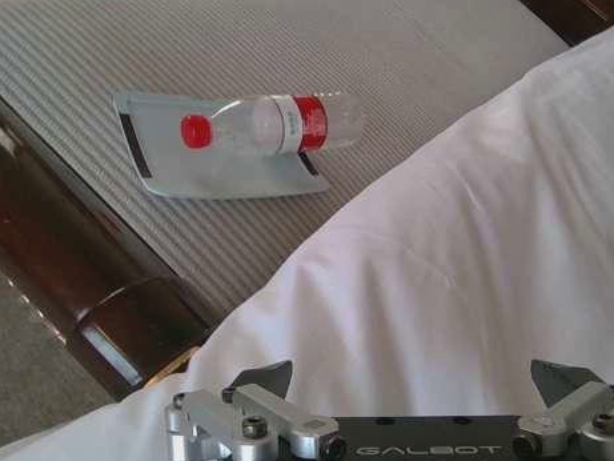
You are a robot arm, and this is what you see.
[request] Tell me if the bottle would slide into a 9 cm opening without touching the sides.
[reply] yep
[request] Along whichever side is longest, how long is the bottle? Tell me briefly.
[reply] Around 21.0 cm, longest side.
